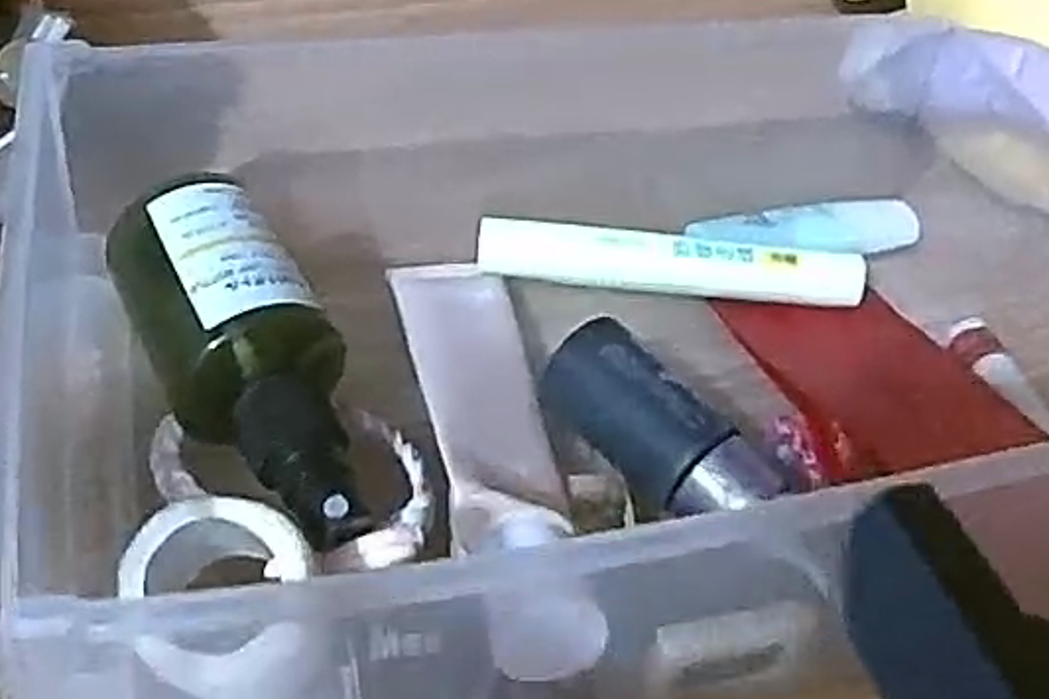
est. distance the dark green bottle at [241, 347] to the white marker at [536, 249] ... 4in
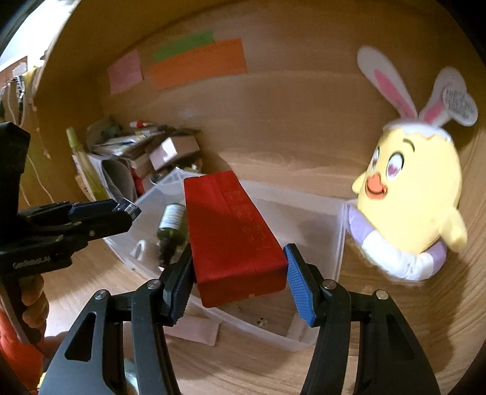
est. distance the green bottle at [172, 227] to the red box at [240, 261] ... 6in
